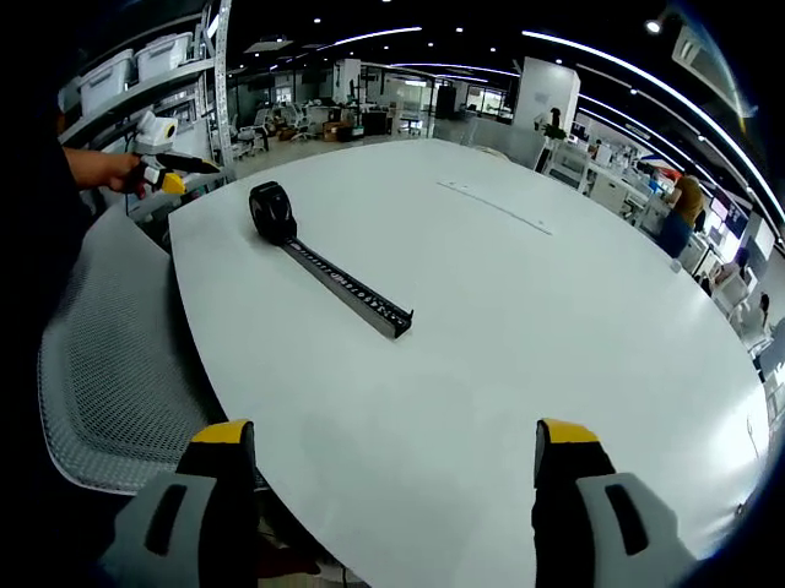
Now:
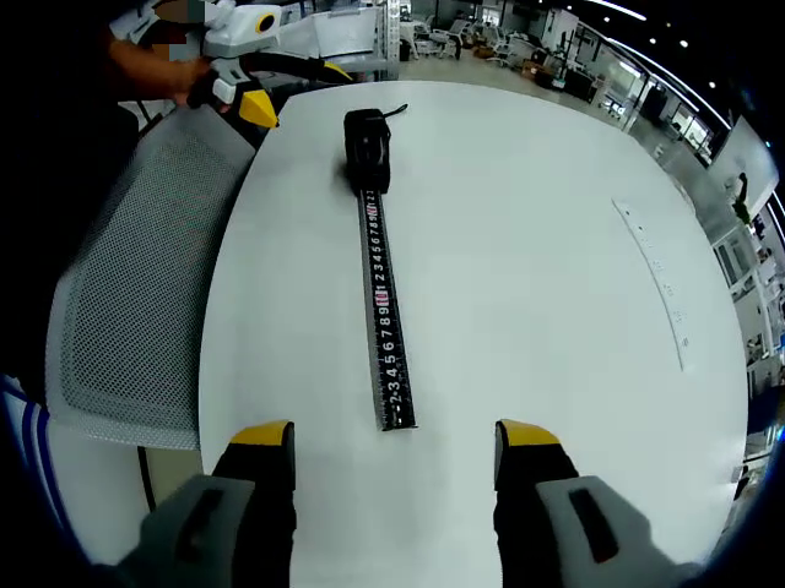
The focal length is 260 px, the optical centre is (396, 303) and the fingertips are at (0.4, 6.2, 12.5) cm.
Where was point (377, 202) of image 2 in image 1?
[297, 242]
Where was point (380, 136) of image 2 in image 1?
[284, 194]
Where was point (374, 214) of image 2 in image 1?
[302, 251]
